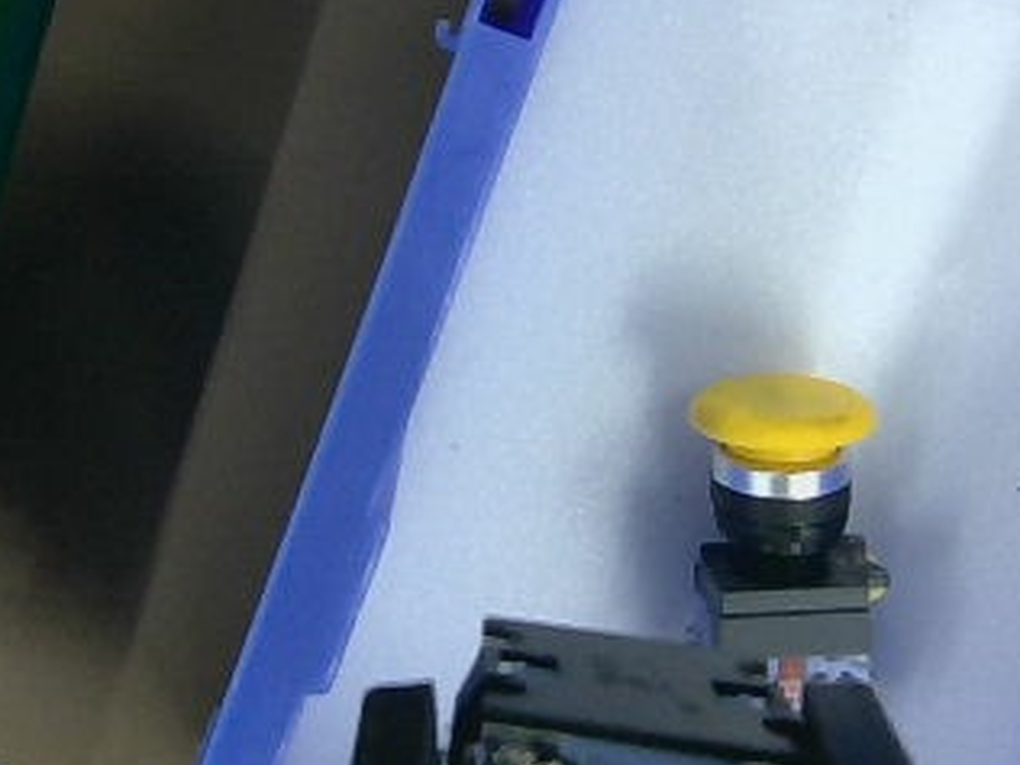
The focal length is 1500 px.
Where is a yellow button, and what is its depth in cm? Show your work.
Pixel: (776, 418)
Opposite edges: (692, 422), (876, 422)
Size in the image = 876 - 692 = 184 px
Real size ≈ 3.8 cm
Distance = focal length × real size / size in the image = 1500 × 3.8 / 184 = 31.0 cm
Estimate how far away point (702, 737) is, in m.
0.152
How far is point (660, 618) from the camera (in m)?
0.348
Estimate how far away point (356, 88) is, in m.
0.356
